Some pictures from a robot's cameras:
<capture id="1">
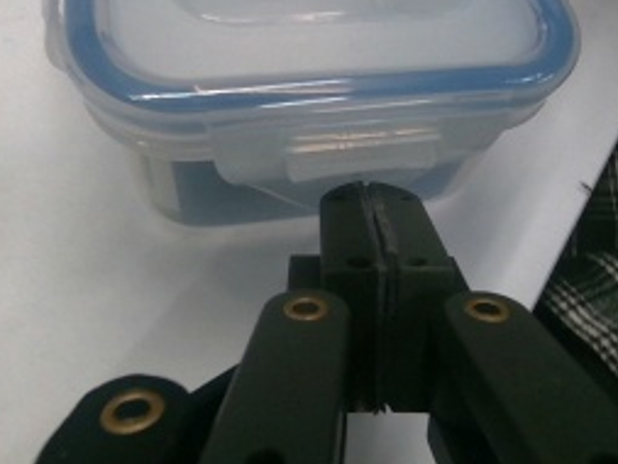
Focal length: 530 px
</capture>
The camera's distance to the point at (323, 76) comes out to 0.088 m.
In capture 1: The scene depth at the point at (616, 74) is 0.174 m.
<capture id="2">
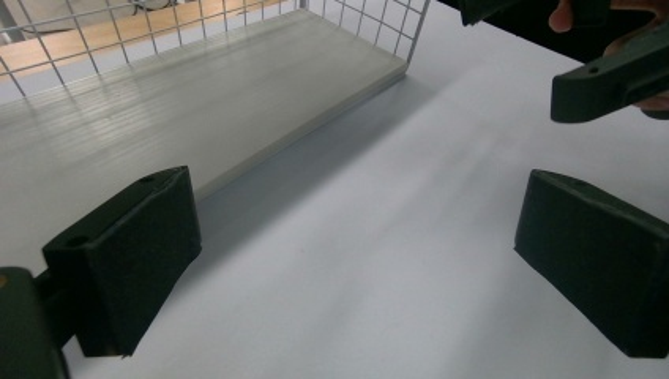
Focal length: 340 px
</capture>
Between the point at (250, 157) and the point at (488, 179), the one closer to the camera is the point at (250, 157).
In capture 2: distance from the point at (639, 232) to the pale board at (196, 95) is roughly 0.280 m
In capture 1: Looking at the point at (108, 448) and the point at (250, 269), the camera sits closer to the point at (108, 448).
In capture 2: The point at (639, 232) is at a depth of 0.063 m.
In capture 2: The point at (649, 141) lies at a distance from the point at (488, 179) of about 0.214 m.
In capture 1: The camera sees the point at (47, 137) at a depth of 0.134 m.
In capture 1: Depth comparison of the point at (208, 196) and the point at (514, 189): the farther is the point at (514, 189).
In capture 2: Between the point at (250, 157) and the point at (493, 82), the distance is 0.293 m.
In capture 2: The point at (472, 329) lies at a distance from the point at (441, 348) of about 0.024 m.
